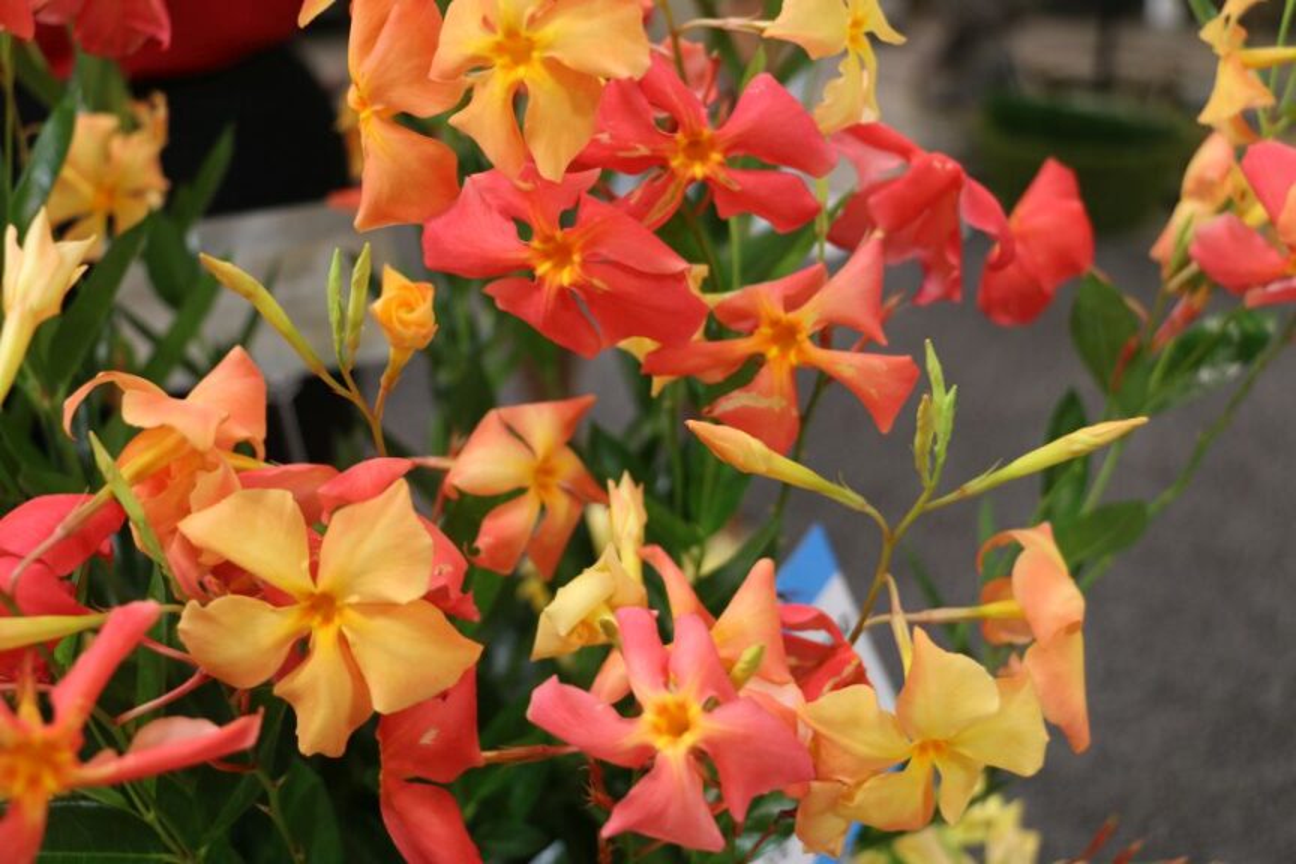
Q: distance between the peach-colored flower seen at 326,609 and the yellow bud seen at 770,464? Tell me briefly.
About 0.084 m.

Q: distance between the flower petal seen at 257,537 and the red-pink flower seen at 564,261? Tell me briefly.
About 0.089 m.

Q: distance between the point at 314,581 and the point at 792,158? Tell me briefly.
About 0.129 m.

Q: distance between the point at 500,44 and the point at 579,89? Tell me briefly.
About 0.016 m.

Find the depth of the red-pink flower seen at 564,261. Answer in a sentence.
I'd say 0.440 m.

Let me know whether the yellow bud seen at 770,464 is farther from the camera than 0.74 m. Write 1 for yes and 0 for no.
0

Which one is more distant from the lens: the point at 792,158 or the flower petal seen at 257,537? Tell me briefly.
Looks like the point at 792,158.

